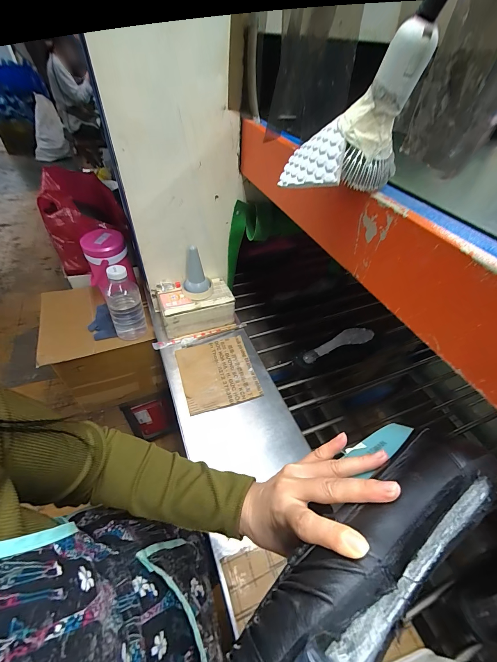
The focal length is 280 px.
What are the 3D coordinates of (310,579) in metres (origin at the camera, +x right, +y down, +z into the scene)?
(0.037, 0.150, 0.170)

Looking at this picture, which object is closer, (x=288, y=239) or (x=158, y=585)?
(x=158, y=585)

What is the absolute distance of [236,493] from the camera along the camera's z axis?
28.5 cm

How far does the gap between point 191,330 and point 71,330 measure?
0.41 m

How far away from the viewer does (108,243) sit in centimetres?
82.4

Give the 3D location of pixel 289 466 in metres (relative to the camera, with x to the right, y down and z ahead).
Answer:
(0.039, 0.129, 0.267)

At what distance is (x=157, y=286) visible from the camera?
2.591ft

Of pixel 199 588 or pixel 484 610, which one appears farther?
pixel 484 610

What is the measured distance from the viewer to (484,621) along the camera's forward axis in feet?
1.37

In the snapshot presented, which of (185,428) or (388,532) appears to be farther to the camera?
(185,428)

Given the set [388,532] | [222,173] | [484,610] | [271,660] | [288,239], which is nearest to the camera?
[271,660]

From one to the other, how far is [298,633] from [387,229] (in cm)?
33.9

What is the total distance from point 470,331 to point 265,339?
675 millimetres

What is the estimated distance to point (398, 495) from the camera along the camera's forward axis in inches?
7.79

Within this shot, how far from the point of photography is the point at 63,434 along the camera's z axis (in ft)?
0.82

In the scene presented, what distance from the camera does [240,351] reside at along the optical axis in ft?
2.45

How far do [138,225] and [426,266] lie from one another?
2.069 feet

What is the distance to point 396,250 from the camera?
0.31 metres

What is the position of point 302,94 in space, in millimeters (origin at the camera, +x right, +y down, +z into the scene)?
(70, -306, 364)

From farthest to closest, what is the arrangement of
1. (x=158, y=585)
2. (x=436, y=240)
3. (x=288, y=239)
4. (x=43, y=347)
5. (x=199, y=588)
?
(x=288, y=239)
(x=43, y=347)
(x=199, y=588)
(x=158, y=585)
(x=436, y=240)

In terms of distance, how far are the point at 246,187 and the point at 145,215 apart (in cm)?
25.2

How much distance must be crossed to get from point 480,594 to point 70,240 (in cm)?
131.0

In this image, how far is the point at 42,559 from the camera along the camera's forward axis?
0.560ft
